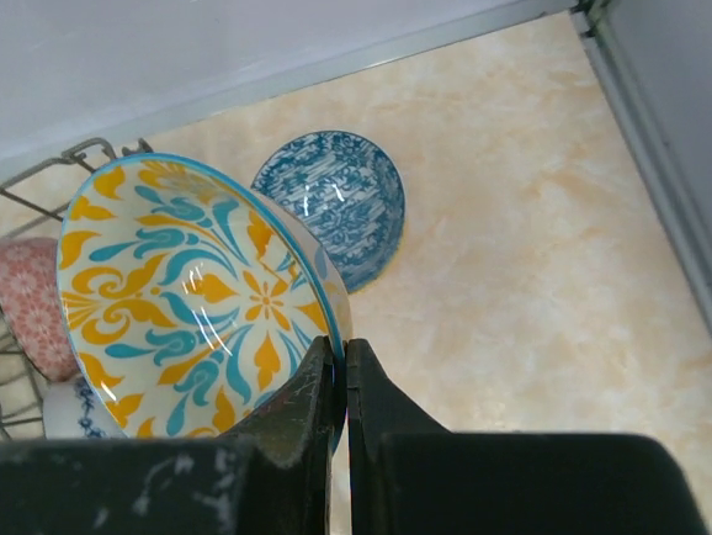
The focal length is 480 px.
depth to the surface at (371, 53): 46.4 cm
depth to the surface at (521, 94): 43.3 cm
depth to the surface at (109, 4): 35.8 cm
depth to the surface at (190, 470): 3.2 cm
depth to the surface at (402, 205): 34.1 cm
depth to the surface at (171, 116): 46.2 cm
